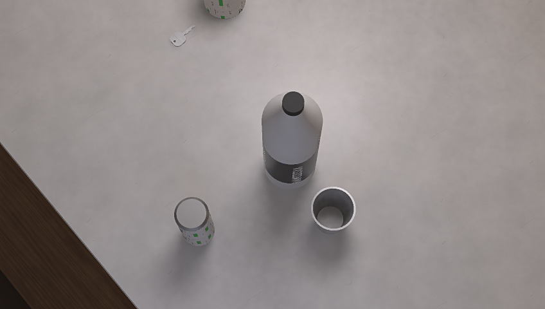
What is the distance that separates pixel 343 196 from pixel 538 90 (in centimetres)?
40.9

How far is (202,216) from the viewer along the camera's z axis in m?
1.303

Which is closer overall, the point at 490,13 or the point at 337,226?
the point at 337,226

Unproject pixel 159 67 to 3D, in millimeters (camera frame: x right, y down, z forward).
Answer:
(-198, -152, 1514)

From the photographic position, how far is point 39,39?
1529 mm

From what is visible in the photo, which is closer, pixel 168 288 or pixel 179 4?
pixel 168 288

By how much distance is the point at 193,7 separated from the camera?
1546 millimetres

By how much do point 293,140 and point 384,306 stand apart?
354 millimetres

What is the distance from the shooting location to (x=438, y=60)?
1516mm

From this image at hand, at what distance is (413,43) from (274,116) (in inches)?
16.77

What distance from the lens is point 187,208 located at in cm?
130.6

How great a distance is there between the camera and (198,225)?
1.299 metres

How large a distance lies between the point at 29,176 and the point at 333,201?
512mm

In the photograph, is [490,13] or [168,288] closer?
[168,288]

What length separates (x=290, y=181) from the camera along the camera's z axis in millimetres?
1400

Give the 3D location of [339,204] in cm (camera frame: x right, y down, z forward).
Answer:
(10.9, 8.2, 141.9)

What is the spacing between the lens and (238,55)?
1520 mm

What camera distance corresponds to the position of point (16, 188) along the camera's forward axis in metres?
2.106

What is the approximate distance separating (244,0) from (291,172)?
35.7 cm

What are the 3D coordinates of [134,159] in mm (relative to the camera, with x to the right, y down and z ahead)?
(-235, 8, 1467)

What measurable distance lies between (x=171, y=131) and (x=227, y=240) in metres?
0.212
